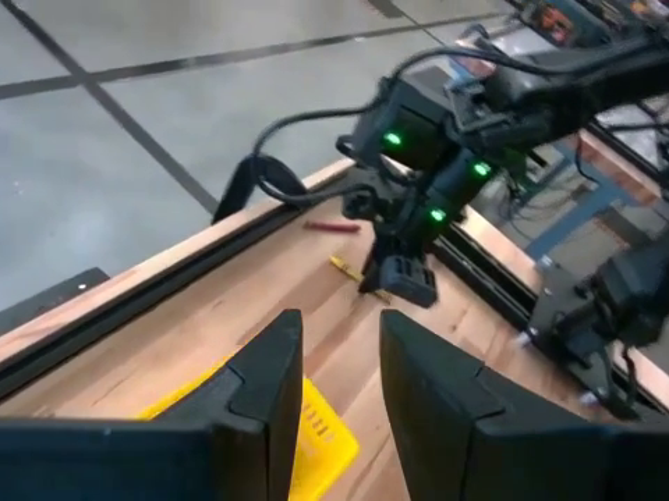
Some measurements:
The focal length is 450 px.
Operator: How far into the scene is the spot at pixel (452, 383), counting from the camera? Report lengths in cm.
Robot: About 7cm.
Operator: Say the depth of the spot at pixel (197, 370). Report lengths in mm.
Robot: It's roughly 372mm from the lens.
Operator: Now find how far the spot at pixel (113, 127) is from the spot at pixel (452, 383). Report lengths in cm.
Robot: Straight line: 198cm.
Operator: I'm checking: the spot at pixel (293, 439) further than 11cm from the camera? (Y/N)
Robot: N.
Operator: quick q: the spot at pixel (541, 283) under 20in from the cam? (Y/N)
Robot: N.
